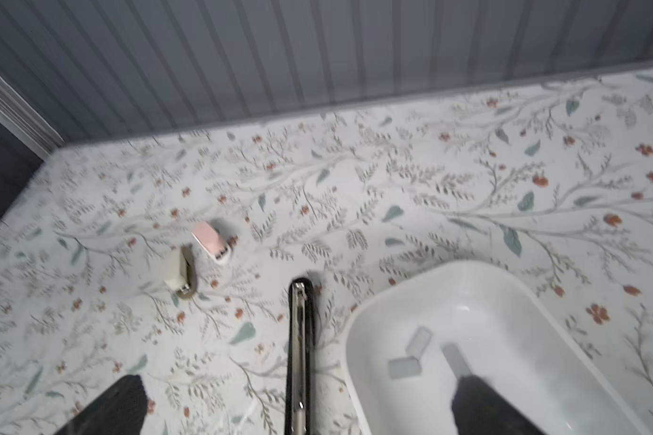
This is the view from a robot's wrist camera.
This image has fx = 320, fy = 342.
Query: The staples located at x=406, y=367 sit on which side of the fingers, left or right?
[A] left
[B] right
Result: [B]
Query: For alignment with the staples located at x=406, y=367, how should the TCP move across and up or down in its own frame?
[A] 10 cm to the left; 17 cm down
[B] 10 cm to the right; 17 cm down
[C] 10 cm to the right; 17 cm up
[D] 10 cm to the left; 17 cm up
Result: [B]
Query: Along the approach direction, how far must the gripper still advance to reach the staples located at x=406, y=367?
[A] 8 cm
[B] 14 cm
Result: [B]
